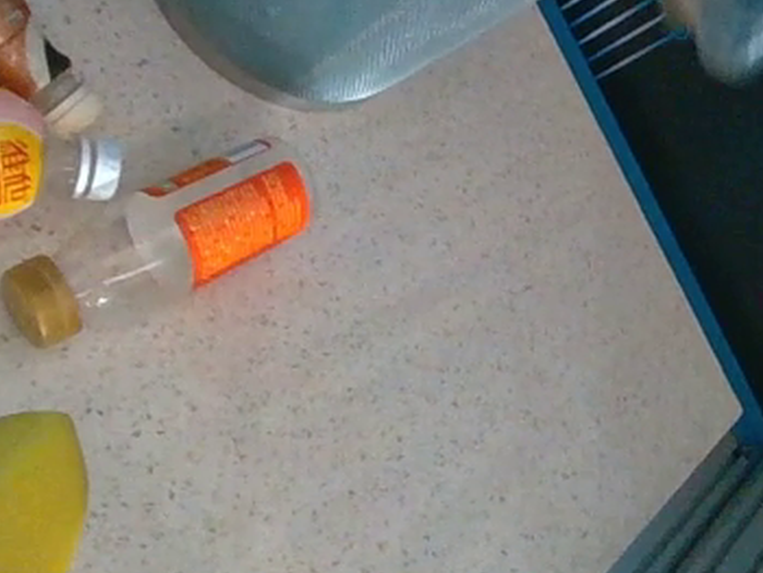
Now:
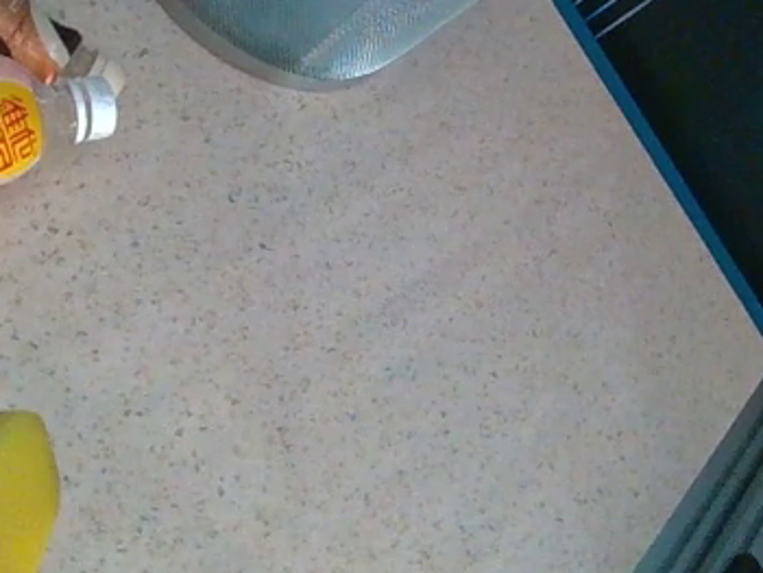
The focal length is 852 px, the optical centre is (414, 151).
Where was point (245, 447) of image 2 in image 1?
[199, 454]
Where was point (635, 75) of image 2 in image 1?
[631, 119]
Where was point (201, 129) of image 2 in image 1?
[191, 141]
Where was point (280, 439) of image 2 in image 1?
[235, 448]
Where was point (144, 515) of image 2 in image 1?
[94, 511]
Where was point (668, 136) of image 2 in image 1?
[658, 182]
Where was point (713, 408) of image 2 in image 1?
[674, 456]
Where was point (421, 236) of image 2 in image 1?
[397, 262]
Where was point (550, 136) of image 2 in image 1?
[538, 173]
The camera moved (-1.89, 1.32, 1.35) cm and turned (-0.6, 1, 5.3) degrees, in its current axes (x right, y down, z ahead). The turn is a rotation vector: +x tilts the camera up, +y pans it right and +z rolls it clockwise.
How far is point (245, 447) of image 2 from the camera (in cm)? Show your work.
Match in image 1: (199, 454)
Lens distortion: small
Corrected for the turn = (199, 454) rotated by (0.6, -1, -5.3) degrees = (213, 464)
Shift in x = 213 - 245 = -32 px
Pixels from centre = 213 - 414 = -201 px
Depth = (focal length × move right - pixels from centre × move ahead) / shift = (852 × (-1.89) - (-201) × 1.35) / (-32) = (-1610.28 - (-271.35)) / (-32) = -1338.93 / (-32) = 41.8 cm
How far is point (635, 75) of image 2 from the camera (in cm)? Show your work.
Match in image 1: (631, 119)
Lens distortion: small
Corrected for the turn = (631, 119) rotated by (0.6, -1, -5.3) degrees = (611, 91)
Shift in x = 611 - 635 = -24 px
Pixels from centre = 611 - 414 = 197 px
Depth = (focal length × move right - pixels from centre × move ahead) / shift = (852 × (-1.89) - 197 × 1.35) / (-24) = (-1610.28 - 265.95) / (-24) = -1876.23 / (-24) = 78.2 cm
